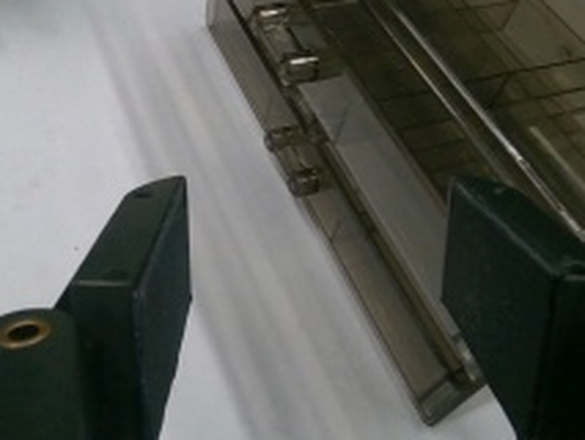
Query: Tell me the distance from the viewpoint to the spot at (380, 424). Give it in cm. A rough figure will do. Format: JSON
Result: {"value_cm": 22}
Query: Of the two, the spot at (322, 89) and the spot at (567, 273), which one is farther back? Format: JSON
Result: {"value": "spot at (322, 89)"}
Query: Is the spot at (135, 125) further back in the scene than the spot at (322, 133)? Format: JSON
Result: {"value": true}
Query: From where the camera sits, does the spot at (75, 64) lie nearer than the spot at (435, 226)? Format: JSON
Result: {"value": false}
